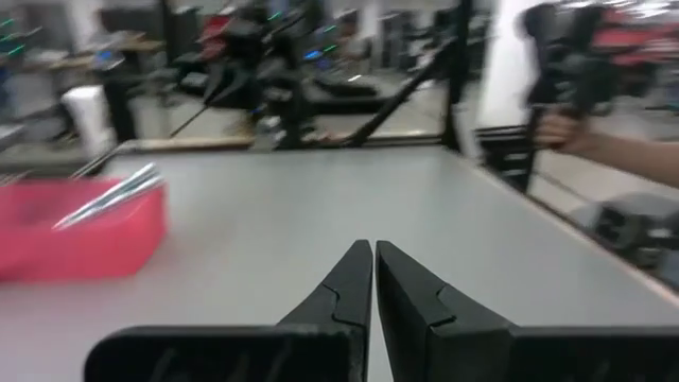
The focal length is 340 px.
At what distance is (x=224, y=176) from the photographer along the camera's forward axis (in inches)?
24.05

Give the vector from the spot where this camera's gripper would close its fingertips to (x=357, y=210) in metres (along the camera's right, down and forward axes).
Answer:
(0.011, 0.005, 0.388)

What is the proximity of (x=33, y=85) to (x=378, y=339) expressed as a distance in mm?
5447

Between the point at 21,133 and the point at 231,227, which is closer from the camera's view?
the point at 231,227

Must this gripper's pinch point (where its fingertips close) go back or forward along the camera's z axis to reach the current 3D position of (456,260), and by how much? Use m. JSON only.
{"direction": "forward", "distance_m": 0.281}

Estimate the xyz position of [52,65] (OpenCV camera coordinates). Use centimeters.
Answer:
(-336.8, -149.6, 394.8)

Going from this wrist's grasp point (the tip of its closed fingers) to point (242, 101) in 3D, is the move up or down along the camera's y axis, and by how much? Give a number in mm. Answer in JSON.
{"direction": "up", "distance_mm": 153}

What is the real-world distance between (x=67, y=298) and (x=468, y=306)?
1.306ft

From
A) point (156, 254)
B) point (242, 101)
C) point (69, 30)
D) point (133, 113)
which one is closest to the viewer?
point (156, 254)

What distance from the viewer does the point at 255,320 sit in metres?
0.302

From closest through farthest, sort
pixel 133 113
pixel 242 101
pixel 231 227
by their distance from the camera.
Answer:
pixel 231 227
pixel 242 101
pixel 133 113

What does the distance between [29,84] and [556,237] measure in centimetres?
550.9

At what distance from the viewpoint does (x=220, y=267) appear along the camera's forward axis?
0.372 meters

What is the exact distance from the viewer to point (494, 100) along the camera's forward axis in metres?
4.282

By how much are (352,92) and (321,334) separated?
113.0 centimetres

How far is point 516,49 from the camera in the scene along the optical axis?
4.062 meters

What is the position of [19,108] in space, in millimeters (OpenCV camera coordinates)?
(-3803, -1005, 4008)

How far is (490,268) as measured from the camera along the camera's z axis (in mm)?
376

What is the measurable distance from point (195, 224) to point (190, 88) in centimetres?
21.1

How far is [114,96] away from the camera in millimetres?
1711

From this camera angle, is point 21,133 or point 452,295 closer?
point 452,295

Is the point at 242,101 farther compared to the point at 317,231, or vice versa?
the point at 242,101

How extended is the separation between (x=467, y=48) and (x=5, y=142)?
15.038 ft

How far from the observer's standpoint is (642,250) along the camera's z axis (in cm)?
38.3

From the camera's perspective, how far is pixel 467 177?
0.620 m

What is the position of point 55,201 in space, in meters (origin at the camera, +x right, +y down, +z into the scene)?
(-0.365, 0.009, 0.432)

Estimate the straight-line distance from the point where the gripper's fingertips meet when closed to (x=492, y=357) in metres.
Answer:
0.070
